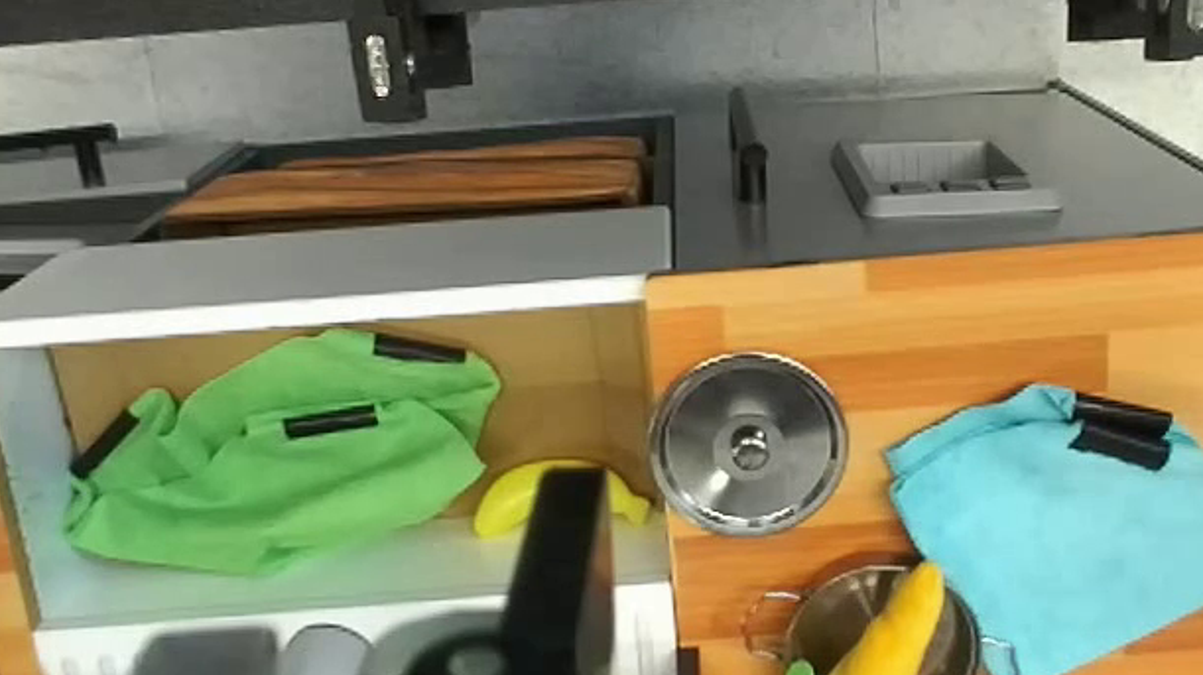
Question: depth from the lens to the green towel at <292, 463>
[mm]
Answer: roughly 807 mm

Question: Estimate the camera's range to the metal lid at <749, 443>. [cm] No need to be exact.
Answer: roughly 74 cm

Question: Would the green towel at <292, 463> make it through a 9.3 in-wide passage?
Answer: yes

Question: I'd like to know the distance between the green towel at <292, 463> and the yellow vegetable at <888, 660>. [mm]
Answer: roughly 350 mm

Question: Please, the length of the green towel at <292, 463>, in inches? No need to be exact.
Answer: roughly 10 in

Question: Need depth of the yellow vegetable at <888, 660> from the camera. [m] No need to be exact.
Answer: roughly 0.72 m

